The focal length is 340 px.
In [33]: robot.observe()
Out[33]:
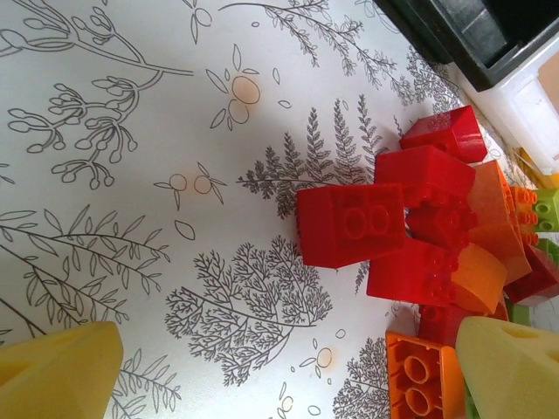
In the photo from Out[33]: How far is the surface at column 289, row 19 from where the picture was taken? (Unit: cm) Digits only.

15.2

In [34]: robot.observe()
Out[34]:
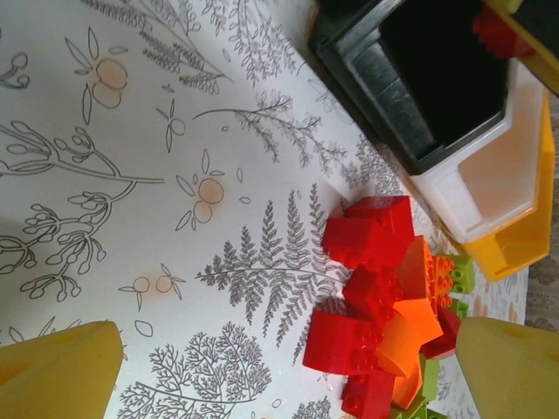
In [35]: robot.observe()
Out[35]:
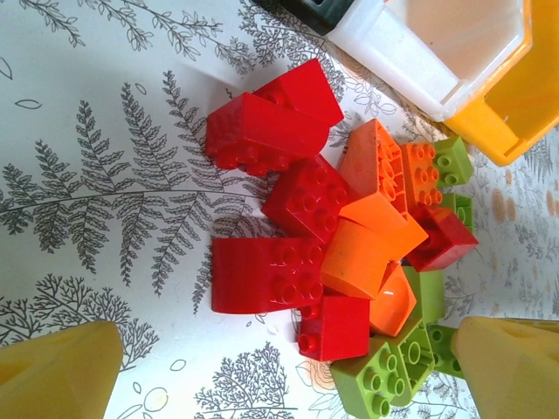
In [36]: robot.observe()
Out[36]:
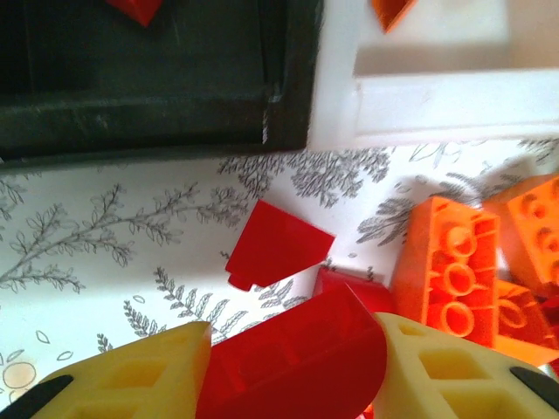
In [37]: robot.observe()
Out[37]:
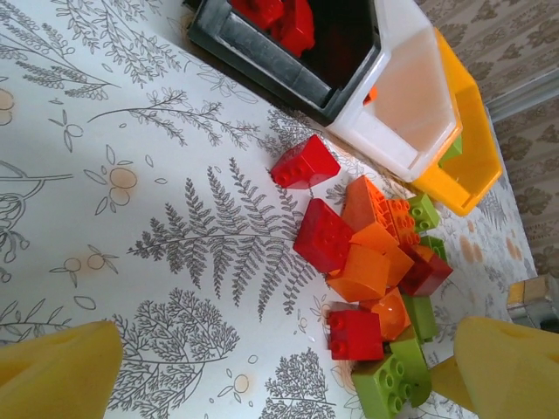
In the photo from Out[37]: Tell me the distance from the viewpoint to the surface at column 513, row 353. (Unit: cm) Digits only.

7.2

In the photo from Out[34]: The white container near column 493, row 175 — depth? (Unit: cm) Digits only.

31.8

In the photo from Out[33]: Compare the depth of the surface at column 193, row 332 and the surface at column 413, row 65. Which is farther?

surface at column 413, row 65

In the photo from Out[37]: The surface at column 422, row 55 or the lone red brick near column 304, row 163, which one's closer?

lone red brick near column 304, row 163

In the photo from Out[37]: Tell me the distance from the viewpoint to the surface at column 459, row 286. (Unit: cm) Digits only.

40.2

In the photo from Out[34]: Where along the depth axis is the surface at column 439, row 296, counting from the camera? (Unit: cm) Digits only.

29.3

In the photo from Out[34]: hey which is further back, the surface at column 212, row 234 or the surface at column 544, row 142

surface at column 544, row 142

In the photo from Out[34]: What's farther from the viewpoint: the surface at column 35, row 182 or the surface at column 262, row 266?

surface at column 262, row 266

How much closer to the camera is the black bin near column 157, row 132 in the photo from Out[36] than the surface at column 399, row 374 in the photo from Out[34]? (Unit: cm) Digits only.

11.0

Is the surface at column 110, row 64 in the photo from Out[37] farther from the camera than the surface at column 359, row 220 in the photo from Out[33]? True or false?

true

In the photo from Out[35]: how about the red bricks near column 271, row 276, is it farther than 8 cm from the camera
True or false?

true

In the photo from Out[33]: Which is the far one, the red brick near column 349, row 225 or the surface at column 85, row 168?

red brick near column 349, row 225

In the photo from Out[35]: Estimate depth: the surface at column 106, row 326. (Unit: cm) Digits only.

8.8

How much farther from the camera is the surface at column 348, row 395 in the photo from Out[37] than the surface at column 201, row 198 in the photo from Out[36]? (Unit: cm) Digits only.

7.5

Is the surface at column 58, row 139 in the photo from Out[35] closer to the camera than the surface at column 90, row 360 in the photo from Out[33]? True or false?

false

